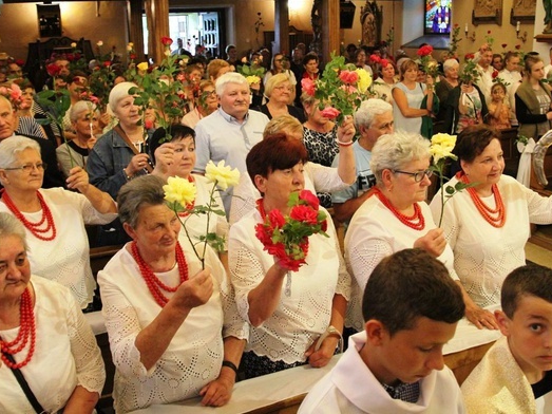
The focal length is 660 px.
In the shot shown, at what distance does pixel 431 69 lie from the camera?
21.4ft

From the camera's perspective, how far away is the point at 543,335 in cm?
176

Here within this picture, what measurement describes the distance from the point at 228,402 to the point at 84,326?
53 cm

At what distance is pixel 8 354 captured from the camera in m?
1.95

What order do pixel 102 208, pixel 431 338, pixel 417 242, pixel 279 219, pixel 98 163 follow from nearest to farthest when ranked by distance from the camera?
pixel 431 338 → pixel 279 219 → pixel 417 242 → pixel 102 208 → pixel 98 163

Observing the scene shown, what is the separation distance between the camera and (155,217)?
2.14m

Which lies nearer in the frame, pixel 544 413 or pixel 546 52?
pixel 544 413

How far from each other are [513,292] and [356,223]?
0.88m

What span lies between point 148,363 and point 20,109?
3.56 meters

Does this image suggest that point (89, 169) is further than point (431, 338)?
Yes

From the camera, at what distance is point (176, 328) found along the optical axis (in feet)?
6.36

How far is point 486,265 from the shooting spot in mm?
2828

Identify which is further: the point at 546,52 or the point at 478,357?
the point at 546,52

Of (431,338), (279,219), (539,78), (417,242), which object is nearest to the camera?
(431,338)

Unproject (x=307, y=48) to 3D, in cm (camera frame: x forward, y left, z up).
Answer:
(1528, -73, 367)

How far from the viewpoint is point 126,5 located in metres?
15.9

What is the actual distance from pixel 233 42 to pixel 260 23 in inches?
32.4

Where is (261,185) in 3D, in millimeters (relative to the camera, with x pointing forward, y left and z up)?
(2478, 55, 81)

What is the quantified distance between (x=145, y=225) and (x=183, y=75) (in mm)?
3526

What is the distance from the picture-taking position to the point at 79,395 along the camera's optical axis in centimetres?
209

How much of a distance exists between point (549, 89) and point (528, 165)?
1341mm

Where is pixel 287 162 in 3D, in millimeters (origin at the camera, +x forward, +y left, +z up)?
(2428, -43, 165)

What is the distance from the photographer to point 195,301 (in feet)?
6.18
